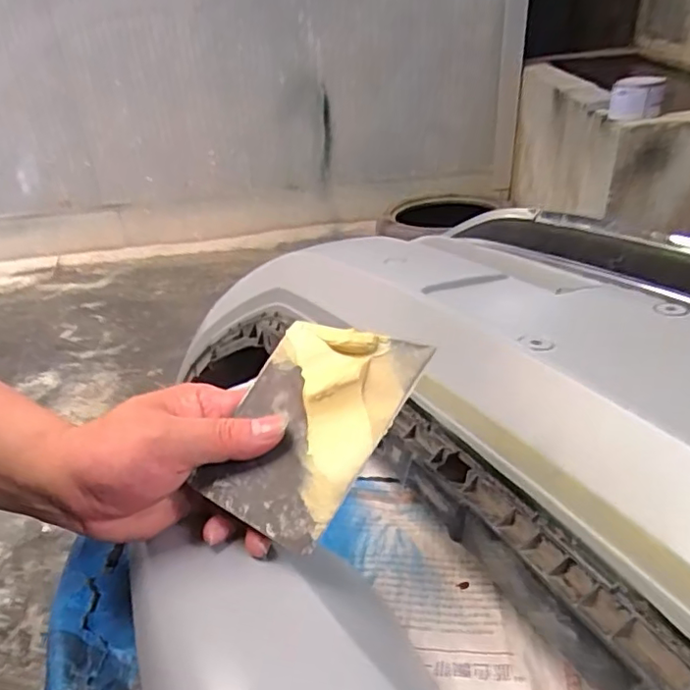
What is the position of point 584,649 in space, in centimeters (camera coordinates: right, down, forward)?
(10.9, 13.9, 26.0)

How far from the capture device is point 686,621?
23.9 centimetres

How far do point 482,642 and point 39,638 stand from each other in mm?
1427

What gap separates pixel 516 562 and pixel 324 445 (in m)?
0.12

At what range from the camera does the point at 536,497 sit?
1.022 ft

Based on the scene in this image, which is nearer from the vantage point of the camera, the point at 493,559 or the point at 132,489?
the point at 132,489

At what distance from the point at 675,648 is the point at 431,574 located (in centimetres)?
14.2

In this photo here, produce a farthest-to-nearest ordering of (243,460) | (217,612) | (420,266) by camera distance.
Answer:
(420,266) → (243,460) → (217,612)

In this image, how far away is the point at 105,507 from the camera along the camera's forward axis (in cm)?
27.4

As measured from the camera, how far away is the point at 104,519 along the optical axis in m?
0.28

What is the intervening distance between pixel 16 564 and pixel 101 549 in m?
1.46

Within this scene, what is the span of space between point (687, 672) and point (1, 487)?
0.33m

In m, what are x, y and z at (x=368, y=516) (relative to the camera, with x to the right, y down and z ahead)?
(0.017, 0.123, 0.409)

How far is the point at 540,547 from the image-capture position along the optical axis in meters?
0.30

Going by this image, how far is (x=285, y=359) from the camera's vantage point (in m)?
0.31

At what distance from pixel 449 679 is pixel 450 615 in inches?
1.61

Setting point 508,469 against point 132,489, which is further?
point 508,469

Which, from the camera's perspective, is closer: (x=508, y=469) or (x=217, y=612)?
(x=217, y=612)

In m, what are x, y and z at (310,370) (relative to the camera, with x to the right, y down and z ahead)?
(-0.018, 0.015, 0.308)

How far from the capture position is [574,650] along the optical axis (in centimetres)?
26.4

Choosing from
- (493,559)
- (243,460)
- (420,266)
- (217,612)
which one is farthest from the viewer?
(420,266)

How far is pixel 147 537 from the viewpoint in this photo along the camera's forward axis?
310 millimetres

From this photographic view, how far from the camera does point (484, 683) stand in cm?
28.6
